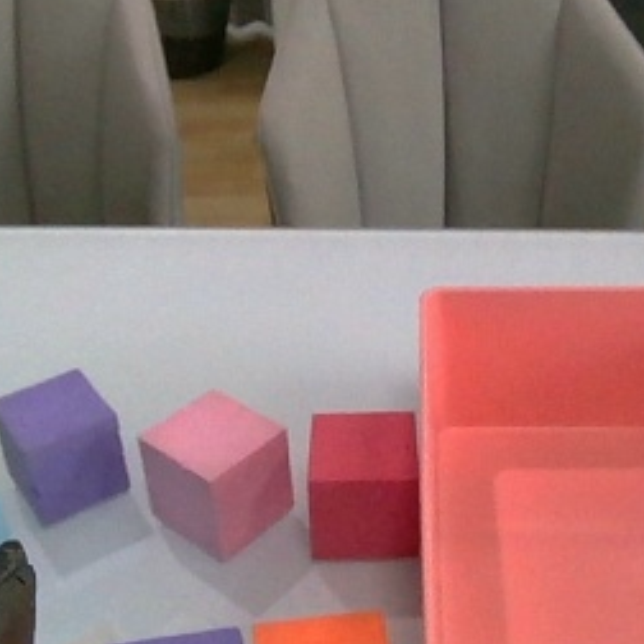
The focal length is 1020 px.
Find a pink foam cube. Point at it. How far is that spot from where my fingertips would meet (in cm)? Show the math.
Where the fingertips would meet: pixel (451, 588), depth ≈ 10.0 cm
Pink foam cube: pixel (213, 461), depth ≈ 55.7 cm
Forward = object depth − fingertip depth = 55.7 − 10.0 = 45.7 cm
Right of the fingertips ≈ -9.4 cm
Down from the fingertips ≈ 3.3 cm
Total distance = √(forward² + right² + down²) = √(45.7² + (-9.4)² + 3.3²) = 46.8 cm
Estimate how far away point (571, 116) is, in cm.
116.5
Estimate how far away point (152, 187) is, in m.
1.156
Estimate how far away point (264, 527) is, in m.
0.596
